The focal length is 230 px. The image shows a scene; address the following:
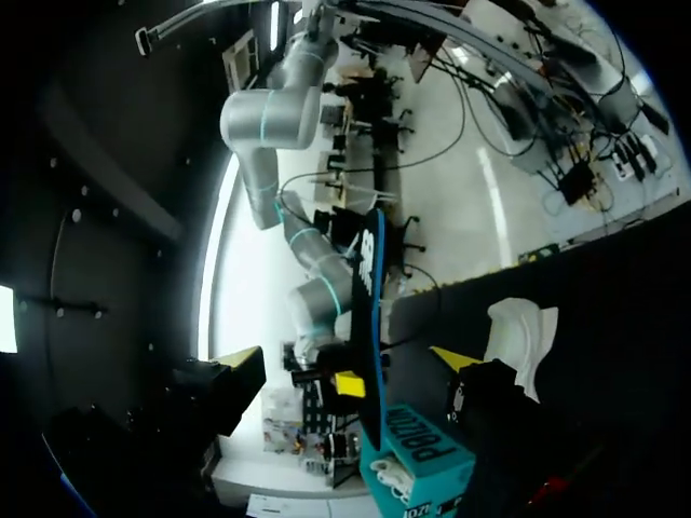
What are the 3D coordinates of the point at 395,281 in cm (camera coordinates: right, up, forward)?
(62.5, -20.5, 282.3)

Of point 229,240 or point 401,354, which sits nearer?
point 401,354

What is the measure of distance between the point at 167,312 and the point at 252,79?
13.186ft

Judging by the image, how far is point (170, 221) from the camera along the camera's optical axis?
7.088 feet

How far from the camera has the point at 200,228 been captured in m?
2.731

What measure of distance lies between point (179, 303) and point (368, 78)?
444.6 centimetres

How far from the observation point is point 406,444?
40.8 cm

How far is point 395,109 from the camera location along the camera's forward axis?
3.067 metres

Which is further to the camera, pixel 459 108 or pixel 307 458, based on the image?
pixel 307 458

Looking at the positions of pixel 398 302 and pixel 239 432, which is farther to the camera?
pixel 239 432

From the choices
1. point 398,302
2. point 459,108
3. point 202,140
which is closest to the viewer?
point 398,302

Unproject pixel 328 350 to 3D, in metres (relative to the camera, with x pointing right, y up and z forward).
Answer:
(-0.027, -0.132, 0.336)

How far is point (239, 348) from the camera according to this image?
9.292ft

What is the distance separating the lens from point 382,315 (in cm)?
320.6

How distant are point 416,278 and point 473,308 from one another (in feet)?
6.246

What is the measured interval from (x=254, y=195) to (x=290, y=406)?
2797 millimetres

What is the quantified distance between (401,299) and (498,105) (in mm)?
901

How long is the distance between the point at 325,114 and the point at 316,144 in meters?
0.660

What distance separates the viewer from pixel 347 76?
2638 millimetres

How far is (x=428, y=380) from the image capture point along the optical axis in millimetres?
586

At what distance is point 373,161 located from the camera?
12.158 ft

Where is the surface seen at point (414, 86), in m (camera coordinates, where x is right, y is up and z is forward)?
(0.944, 2.472, 2.349)

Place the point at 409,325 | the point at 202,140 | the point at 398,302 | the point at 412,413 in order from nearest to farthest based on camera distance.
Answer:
1. the point at 412,413
2. the point at 409,325
3. the point at 398,302
4. the point at 202,140
